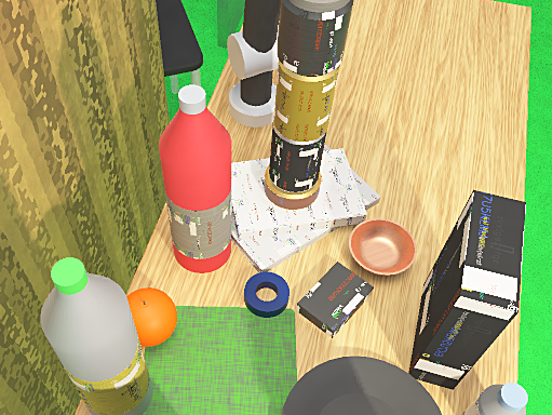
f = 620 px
Between the surface at [333, 171] and the jar seen at [314, 17], what's closest to the camera? Answer: The jar seen at [314, 17]
Between the surface at [187, 260] and the surface at [520, 19], how much farther out is the latter? Answer: 0.419 m
Estimate how far the jar seen at [314, 17] lies from the surface at [13, 366] in the physical scene. Answer: 0.919 m
Is distance camera to the surface at [45, 308] smaller than 0.37 m? Reply YES or NO. Answer: NO
Depth to the surface at [306, 308], please. Answer: 0.864 m
If you measured straight from the surface at [333, 171] to the surface at [295, 223] with a ruler, what would you get? Answer: 0.120 m
